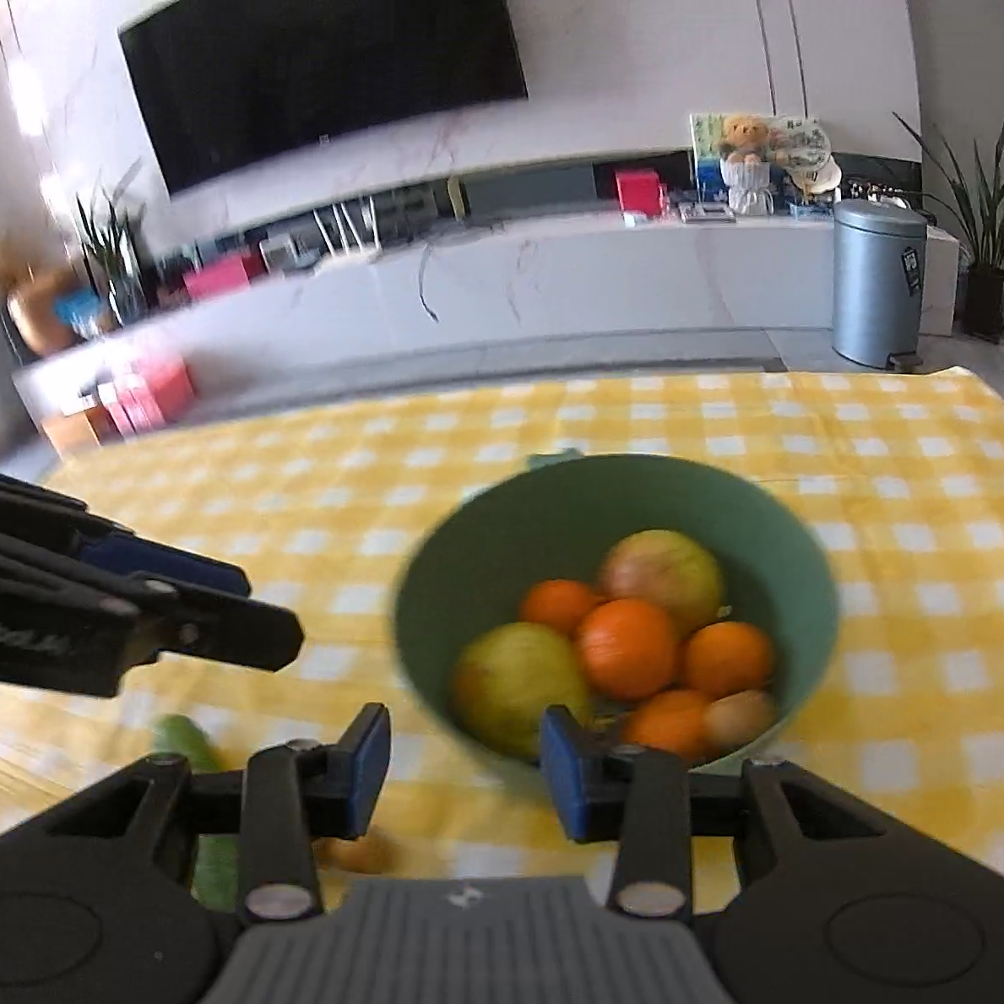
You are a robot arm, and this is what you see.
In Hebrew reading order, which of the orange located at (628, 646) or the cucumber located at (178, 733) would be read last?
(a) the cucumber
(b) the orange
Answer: a
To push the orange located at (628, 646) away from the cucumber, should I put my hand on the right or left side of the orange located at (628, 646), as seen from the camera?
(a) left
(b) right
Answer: a
